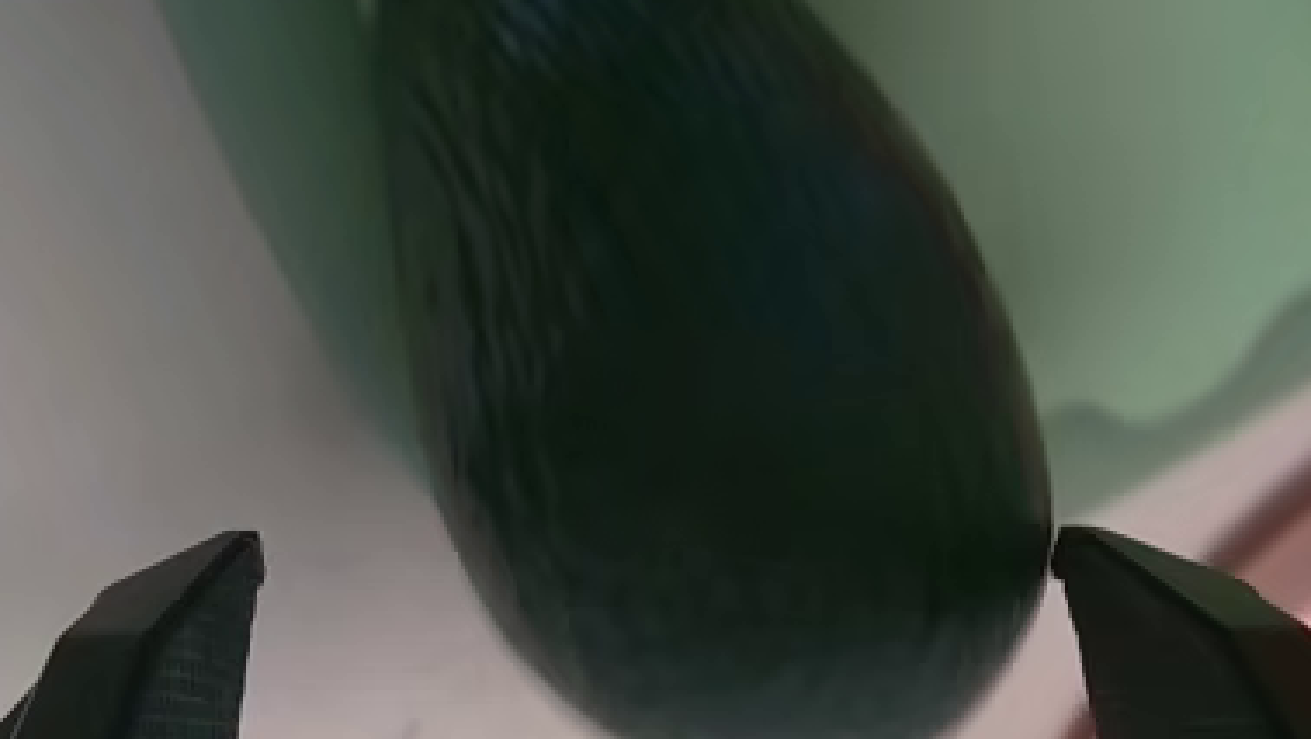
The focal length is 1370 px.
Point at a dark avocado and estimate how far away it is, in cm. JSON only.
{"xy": [726, 400], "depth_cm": 10.7}
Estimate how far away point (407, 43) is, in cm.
12.3
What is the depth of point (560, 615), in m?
0.11
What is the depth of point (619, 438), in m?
0.11
